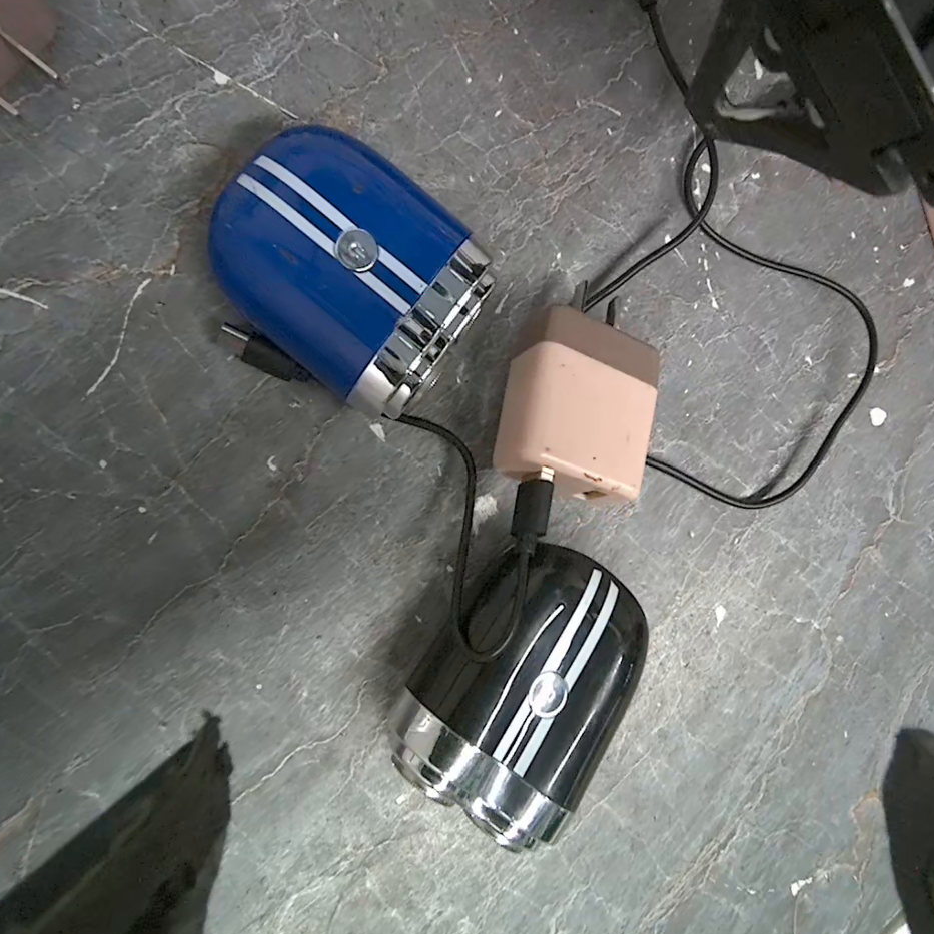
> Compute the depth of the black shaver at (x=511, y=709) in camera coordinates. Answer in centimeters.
~17.0 centimeters.
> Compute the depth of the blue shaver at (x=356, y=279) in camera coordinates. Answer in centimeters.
~17.0 centimeters.
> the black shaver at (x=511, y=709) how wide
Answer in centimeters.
~5.4 centimeters.
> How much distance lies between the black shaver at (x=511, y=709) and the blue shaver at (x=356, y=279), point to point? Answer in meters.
~0.109 meters.
